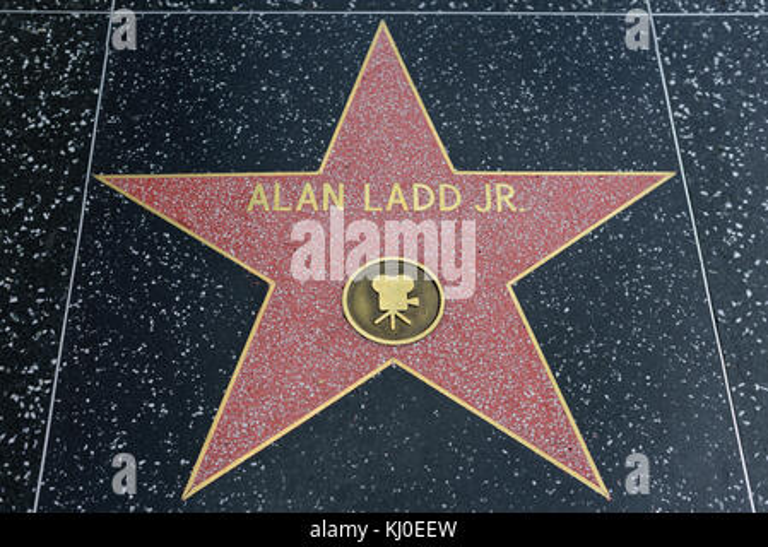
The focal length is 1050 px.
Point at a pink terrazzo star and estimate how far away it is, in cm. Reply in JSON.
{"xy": [315, 317], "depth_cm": 150.5}
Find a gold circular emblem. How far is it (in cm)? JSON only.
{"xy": [394, 301], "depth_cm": 150.9}
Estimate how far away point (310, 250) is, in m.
1.535
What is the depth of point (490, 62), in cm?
165.4
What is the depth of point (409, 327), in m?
1.501
